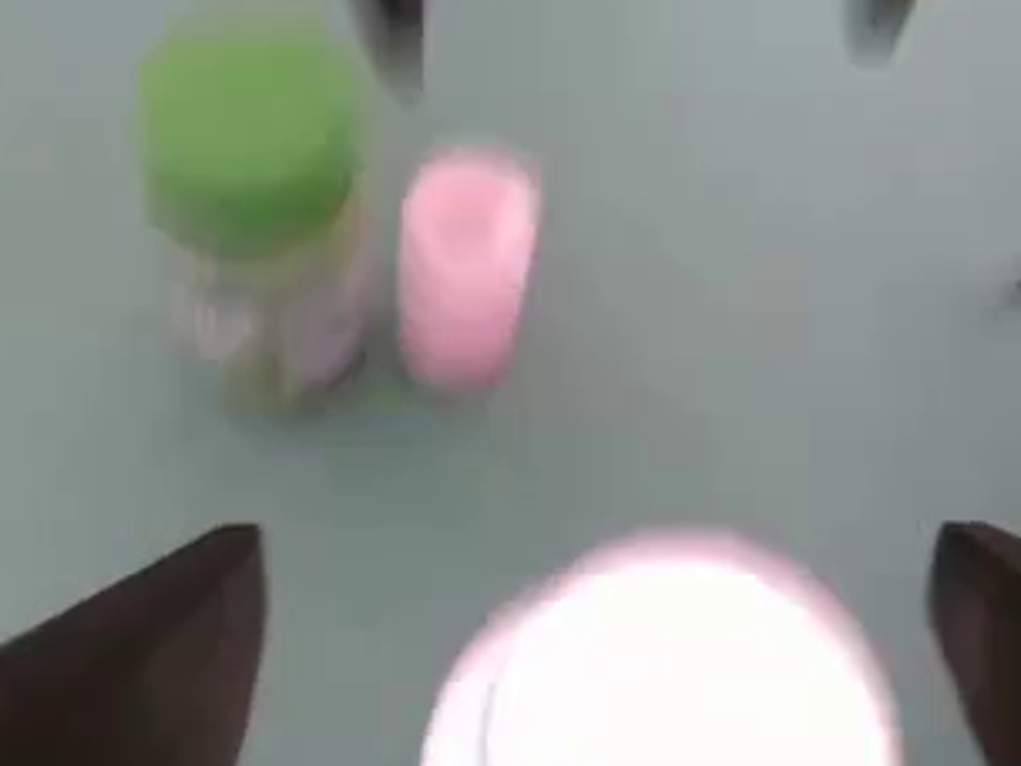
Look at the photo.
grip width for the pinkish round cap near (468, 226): 3.2 cm
